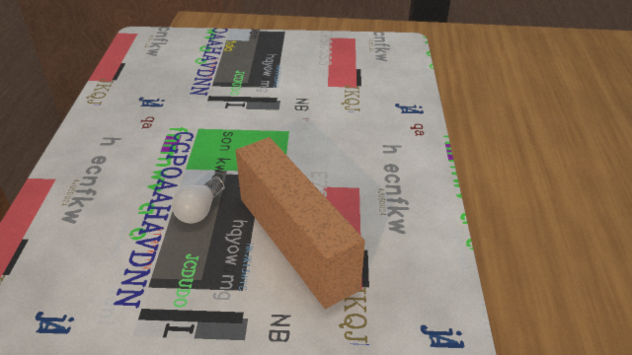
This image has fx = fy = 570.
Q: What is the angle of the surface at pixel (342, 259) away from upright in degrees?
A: 0 degrees
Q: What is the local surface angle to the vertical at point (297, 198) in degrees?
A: 90 degrees
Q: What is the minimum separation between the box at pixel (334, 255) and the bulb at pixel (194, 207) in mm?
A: 11 millimetres
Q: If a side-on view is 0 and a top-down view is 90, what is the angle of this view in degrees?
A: 42 degrees
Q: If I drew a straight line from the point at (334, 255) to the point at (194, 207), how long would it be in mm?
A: 117 millimetres
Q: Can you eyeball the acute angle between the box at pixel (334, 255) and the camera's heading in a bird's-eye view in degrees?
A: 33 degrees
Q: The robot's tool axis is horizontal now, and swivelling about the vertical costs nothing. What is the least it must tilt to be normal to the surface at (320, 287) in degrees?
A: 0 degrees
